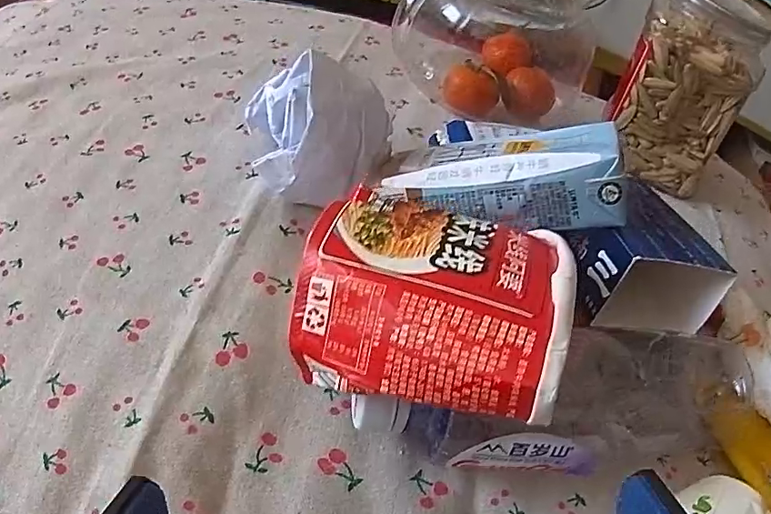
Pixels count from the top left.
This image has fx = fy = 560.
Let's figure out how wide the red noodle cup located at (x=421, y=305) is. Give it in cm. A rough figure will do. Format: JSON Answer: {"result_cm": 9}
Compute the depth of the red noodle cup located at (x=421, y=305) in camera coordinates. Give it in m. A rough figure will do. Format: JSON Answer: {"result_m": 0.16}
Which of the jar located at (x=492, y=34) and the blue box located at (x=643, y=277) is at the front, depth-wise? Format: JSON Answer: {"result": "blue box"}
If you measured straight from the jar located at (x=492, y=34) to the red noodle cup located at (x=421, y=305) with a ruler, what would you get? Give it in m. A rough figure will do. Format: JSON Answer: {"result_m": 0.26}
